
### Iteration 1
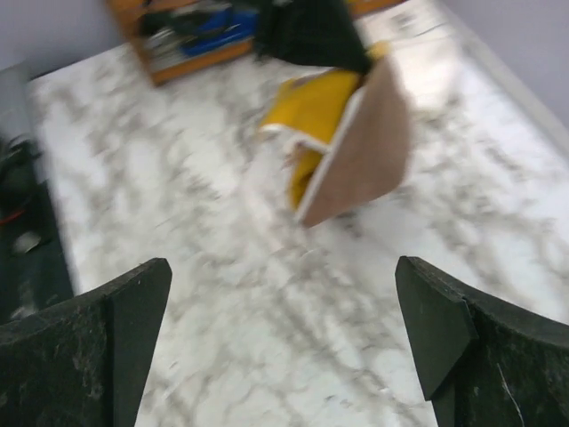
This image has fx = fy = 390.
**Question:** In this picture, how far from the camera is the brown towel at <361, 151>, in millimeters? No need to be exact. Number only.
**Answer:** 361

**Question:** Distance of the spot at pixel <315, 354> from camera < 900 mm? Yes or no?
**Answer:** Yes

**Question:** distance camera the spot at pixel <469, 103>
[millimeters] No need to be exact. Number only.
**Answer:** 600


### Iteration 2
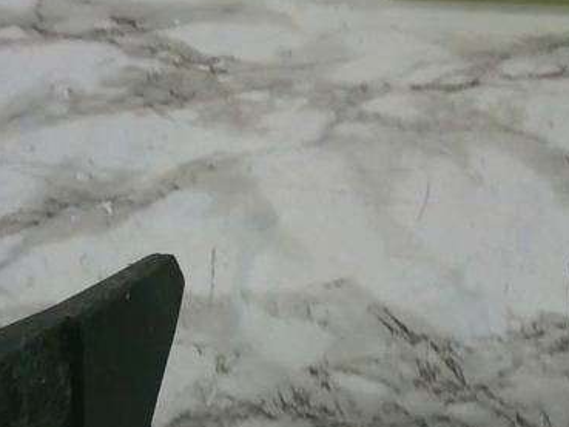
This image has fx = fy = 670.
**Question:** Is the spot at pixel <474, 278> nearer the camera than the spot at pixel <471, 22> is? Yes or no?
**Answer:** Yes

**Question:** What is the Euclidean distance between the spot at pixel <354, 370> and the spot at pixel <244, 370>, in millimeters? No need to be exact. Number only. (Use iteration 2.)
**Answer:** 36

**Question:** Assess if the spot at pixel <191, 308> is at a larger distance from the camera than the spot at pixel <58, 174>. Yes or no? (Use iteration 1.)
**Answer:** No


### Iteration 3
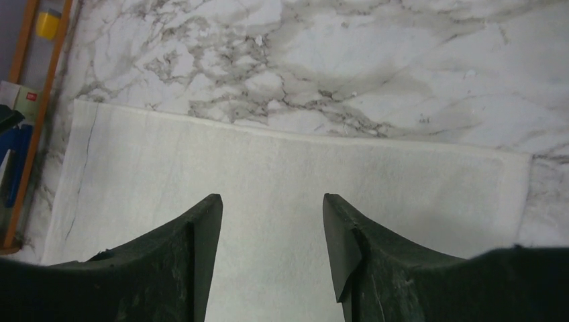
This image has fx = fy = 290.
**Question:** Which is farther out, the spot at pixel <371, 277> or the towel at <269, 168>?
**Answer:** towel at <269, 168>

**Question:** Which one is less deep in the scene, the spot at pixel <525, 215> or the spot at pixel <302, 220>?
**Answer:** spot at pixel <525, 215>

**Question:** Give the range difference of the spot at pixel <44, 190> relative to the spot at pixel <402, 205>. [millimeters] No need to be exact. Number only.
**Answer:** 294

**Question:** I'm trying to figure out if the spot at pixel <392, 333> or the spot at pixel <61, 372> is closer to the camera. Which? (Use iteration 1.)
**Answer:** spot at pixel <61, 372>

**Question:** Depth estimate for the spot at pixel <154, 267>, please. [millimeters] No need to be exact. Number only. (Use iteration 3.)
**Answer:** 69


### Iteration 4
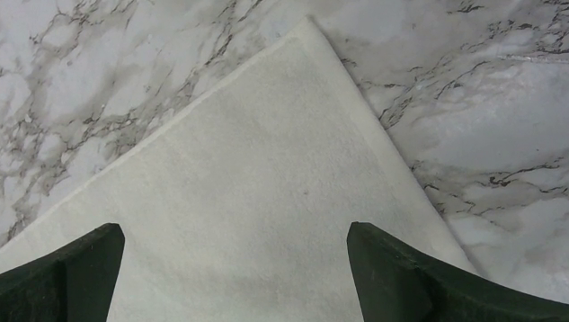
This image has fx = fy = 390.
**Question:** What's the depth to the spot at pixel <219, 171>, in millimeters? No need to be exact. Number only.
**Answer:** 294

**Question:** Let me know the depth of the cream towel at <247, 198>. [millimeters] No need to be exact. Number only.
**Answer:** 285


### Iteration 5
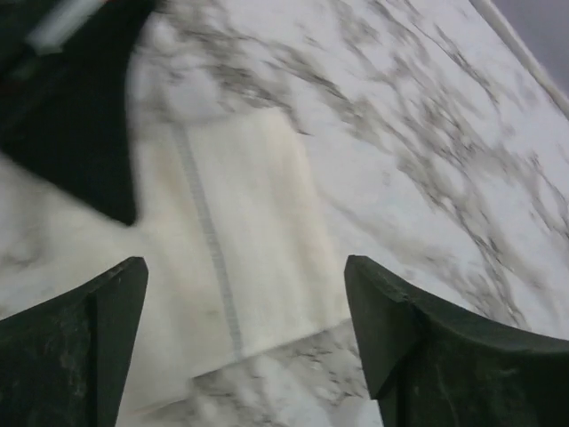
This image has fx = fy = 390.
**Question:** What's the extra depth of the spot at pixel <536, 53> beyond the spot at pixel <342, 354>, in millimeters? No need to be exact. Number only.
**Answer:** 189

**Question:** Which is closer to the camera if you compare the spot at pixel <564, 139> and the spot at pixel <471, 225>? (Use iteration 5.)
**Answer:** spot at pixel <471, 225>

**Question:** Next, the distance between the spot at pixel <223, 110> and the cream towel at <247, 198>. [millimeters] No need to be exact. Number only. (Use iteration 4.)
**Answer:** 68

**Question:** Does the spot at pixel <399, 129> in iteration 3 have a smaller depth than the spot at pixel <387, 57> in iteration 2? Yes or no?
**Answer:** Yes

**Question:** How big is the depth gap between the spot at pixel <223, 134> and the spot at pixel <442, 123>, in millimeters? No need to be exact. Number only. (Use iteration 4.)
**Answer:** 63

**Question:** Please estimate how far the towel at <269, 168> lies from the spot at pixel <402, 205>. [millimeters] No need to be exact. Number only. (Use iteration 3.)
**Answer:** 119

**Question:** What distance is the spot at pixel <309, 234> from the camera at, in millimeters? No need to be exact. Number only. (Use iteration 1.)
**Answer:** 537

